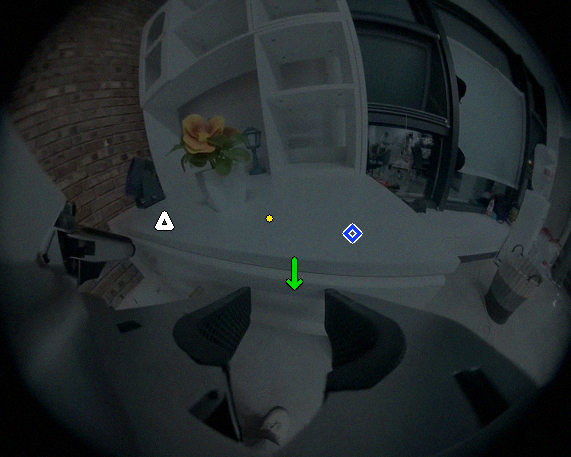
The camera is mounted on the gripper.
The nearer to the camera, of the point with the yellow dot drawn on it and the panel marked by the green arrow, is the panel marked by the green arrow.
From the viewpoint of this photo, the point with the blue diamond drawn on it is 4.9 inches away.
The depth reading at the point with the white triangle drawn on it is 8.4 inches.
